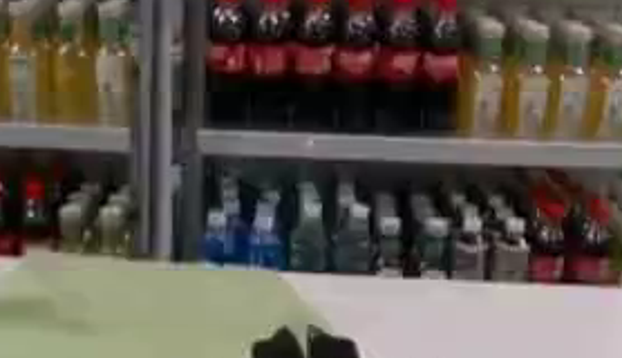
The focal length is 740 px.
Distance, the point at <594, 242> to the point at <551, 220>?
[A] 0.06 meters
[B] 0.04 meters
[C] 0.08 meters
Answer: [C] 0.08 meters
How far is the point at <61, 72> from the point at <77, 108>?
[A] 0.06 meters
[B] 0.12 meters
[C] 0.03 meters
[D] 0.02 meters
Answer: [A] 0.06 meters
distance camera the point at <61, 72>
[A] 2.24 meters
[B] 1.22 meters
[C] 4.13 meters
Answer: [B] 1.22 meters
How much distance separates the camera from the point at <594, 242>?
[A] 0.81 meters
[B] 1.29 meters
Answer: [B] 1.29 meters
Distance from camera to the point at <240, 249>: does it exceed 0.75 meters?
[A] No
[B] Yes
Answer: [B] Yes
How far is the point at <240, 249> from the point at <399, 45>?
[A] 0.44 meters
[B] 1.58 meters
[C] 0.83 meters
Answer: [A] 0.44 meters
